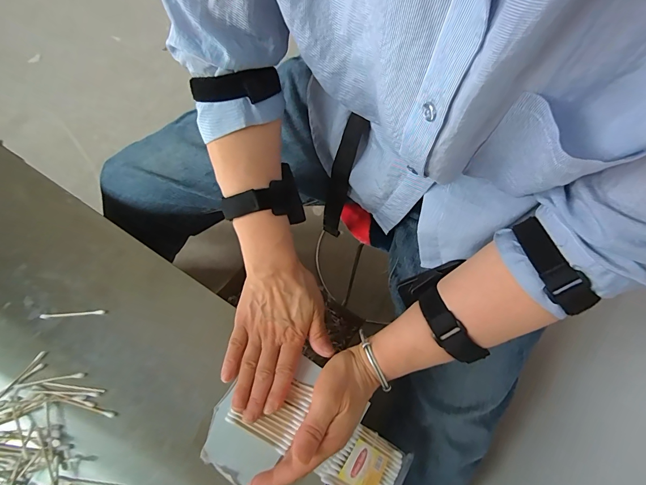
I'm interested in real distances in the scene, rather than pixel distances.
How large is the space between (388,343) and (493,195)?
17.4 cm

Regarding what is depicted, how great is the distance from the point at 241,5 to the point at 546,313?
32.9cm

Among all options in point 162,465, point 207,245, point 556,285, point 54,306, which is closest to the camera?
point 556,285

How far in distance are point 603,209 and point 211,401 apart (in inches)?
15.31

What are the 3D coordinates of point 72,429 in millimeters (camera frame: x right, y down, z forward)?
(-259, 194, 361)

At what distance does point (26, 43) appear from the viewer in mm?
1150

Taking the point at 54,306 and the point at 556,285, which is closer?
the point at 556,285

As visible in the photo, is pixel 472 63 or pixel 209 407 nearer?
pixel 472 63

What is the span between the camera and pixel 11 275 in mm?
425

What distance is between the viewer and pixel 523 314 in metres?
0.277

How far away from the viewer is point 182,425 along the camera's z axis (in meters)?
0.367

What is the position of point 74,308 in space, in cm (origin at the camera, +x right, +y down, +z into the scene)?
(-29.2, 7.8, 41.0)

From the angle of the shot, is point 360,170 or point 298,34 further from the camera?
point 360,170

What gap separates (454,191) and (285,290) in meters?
0.202

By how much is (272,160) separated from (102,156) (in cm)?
98.2

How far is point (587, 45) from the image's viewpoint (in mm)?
165

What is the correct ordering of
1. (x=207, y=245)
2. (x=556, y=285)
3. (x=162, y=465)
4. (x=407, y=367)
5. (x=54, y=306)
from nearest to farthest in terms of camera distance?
(x=556, y=285) < (x=407, y=367) < (x=162, y=465) < (x=54, y=306) < (x=207, y=245)

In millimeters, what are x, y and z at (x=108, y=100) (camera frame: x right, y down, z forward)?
(-688, -455, 1120)

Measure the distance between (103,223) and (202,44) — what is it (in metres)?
0.280

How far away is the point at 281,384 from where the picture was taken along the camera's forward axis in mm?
364

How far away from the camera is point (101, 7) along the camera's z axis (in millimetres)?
1268

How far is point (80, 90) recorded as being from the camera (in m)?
1.158

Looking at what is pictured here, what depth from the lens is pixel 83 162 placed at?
1058 millimetres
